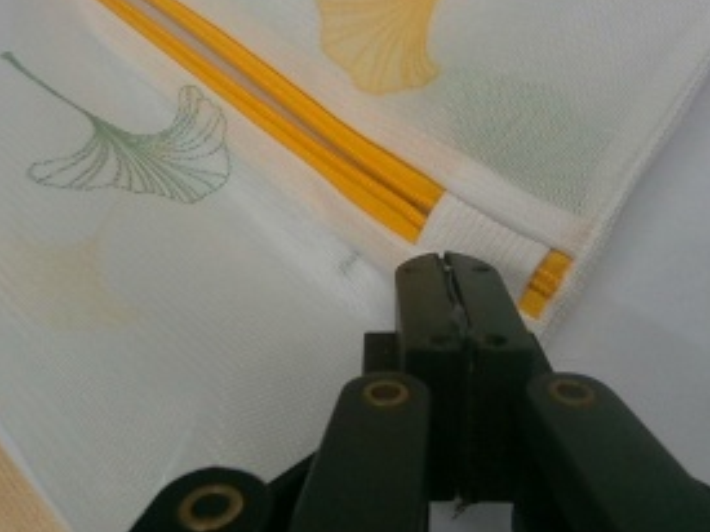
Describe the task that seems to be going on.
The gripper seems to be reaching for the end of the zipper on a white mesh bag.
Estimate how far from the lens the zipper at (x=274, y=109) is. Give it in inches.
I'd say 5 inches.
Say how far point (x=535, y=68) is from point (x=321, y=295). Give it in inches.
Roughly 3 inches in a straight line.
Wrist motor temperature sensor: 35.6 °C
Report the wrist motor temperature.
The wrist motor temperature is 35.6 °C.
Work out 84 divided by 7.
It's 12.
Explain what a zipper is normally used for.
A zipper is normally used to open and close things such as bags and clothes.
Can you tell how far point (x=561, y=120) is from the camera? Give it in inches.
Approximately 5 inches.
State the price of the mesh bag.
Can't tell from the photo.
